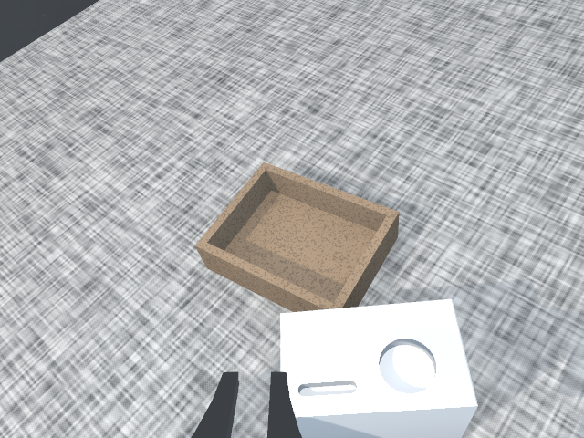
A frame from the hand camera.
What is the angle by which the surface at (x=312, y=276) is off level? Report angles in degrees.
0

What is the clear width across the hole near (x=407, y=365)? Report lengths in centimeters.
1.9

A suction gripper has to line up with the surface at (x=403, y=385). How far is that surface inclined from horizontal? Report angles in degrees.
0

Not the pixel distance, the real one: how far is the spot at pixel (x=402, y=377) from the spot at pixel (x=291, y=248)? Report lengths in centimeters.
10.3

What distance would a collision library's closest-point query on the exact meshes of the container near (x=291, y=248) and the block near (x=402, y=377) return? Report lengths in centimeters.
1.1

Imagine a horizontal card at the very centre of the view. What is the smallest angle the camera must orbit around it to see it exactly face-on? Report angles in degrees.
38

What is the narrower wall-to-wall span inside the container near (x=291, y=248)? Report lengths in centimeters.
5.4

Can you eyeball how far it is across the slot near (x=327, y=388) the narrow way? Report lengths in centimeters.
0.4

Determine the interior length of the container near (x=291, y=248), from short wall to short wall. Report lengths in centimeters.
7.2

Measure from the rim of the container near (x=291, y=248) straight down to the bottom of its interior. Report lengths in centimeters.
1.8

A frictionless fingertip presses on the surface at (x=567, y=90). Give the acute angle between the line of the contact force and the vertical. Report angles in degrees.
0

